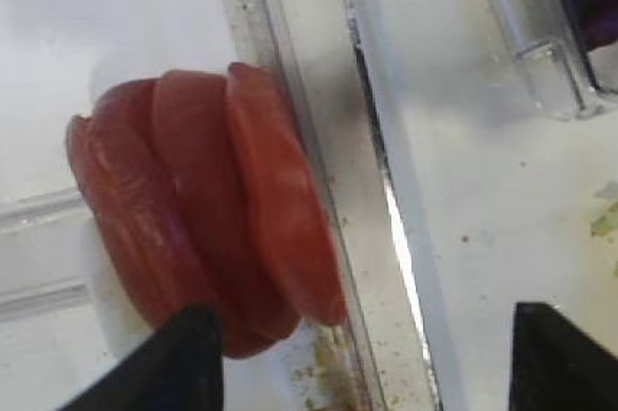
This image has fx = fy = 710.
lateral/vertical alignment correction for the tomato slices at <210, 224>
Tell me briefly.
Approximately 1.4 in left and 0.1 in up.
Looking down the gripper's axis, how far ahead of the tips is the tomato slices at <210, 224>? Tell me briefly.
Close to 1.9 in.
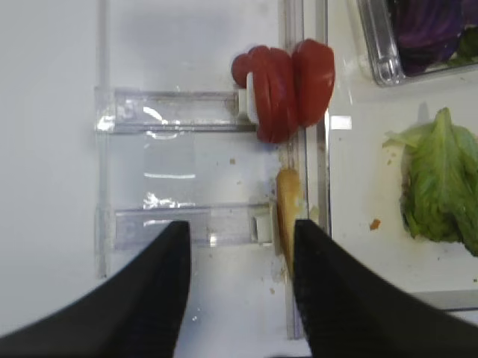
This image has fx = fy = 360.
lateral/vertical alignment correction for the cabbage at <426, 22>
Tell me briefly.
Approximately 6.5 in right and 2.6 in up.
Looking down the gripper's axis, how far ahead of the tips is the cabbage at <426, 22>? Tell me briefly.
Close to 9.5 in.
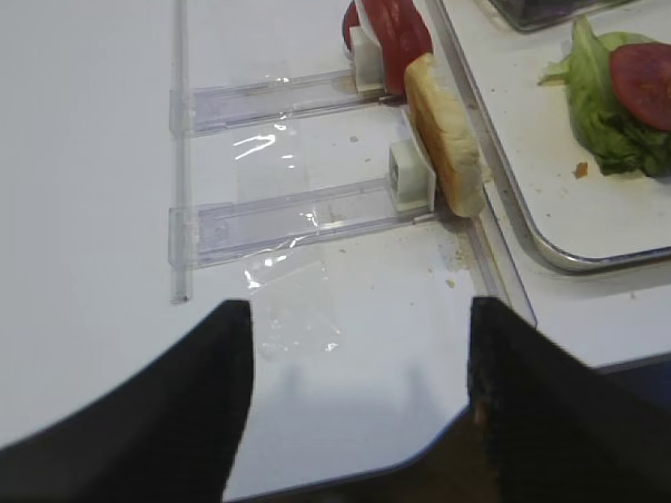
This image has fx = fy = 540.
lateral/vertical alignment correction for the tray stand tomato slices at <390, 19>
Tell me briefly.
Approximately 0.9 in right and 2.2 in up.
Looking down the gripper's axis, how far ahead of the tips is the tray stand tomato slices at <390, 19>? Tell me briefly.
Close to 10.0 in.
